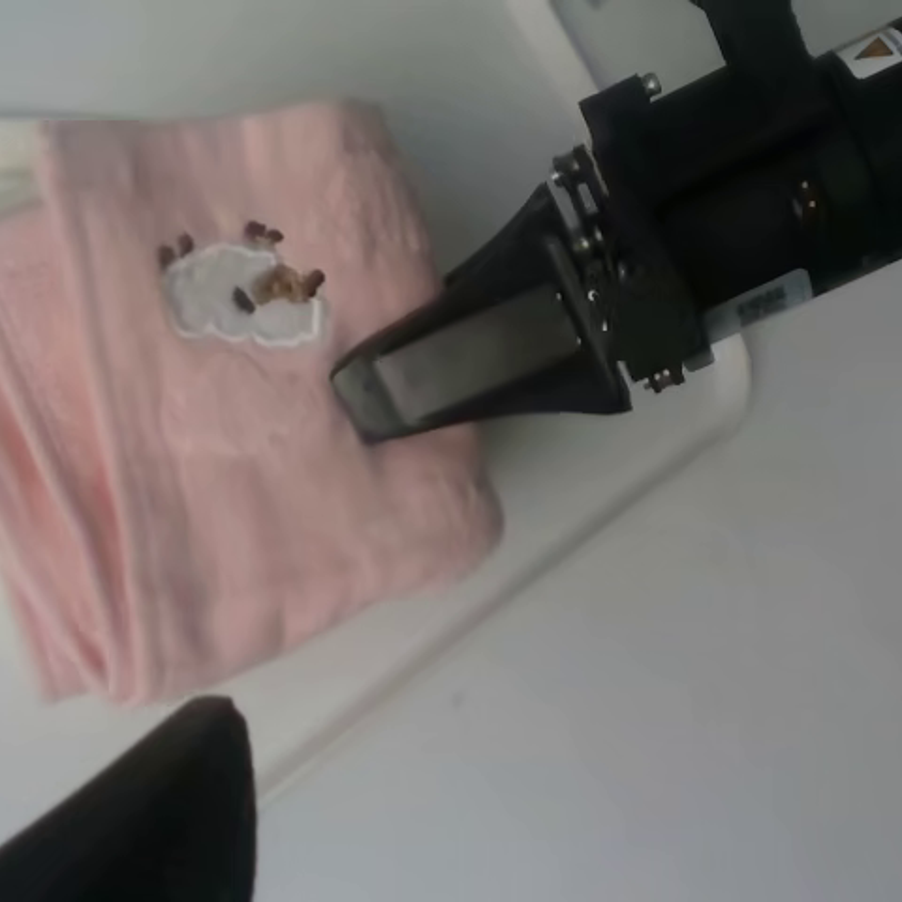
how far ahead of the gripper tips is the pink towel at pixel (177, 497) along its axis
In millimetres, please. No need to be exact.
Around 132mm to go.
Please say if the pink towel is on the left or right of the tool.
Left, that's it.
